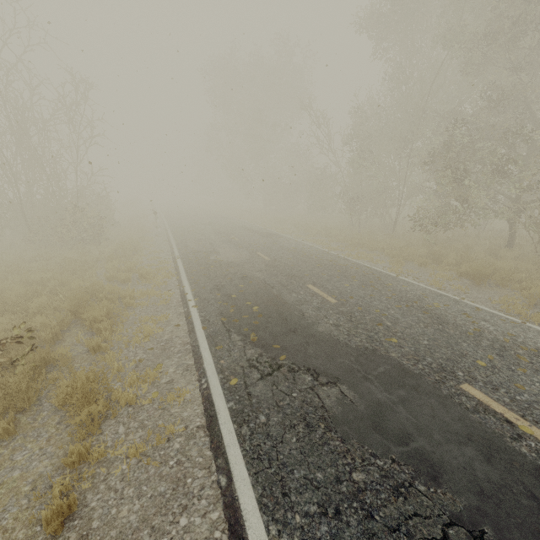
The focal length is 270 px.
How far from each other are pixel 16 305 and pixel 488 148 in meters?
19.1

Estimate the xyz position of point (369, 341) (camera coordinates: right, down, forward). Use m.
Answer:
(2.05, 1.46, 5.53)

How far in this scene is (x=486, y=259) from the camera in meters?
12.0

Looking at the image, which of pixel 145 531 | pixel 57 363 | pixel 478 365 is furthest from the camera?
pixel 57 363

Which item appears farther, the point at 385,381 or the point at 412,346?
the point at 412,346

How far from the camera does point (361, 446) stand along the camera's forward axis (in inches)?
132

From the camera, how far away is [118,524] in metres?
2.80

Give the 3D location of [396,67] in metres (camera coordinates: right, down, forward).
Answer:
(7.79, -12.45, 16.56)

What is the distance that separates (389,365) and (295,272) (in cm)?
565

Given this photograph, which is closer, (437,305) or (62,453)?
(62,453)

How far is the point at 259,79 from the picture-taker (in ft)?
94.9

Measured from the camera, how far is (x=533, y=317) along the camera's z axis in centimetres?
667

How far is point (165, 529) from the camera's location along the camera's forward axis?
2.76 metres

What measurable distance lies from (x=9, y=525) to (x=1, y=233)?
65.9 feet

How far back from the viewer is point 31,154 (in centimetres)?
1416

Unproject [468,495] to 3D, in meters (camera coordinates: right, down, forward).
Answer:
(2.04, 2.32, 2.78)

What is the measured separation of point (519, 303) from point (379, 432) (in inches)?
292

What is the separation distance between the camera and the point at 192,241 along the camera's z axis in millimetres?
16344

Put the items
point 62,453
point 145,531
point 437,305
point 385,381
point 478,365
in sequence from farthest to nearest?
point 437,305
point 478,365
point 385,381
point 62,453
point 145,531

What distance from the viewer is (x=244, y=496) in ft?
9.51

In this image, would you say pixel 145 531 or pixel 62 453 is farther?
pixel 62 453

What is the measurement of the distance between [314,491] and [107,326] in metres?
5.61
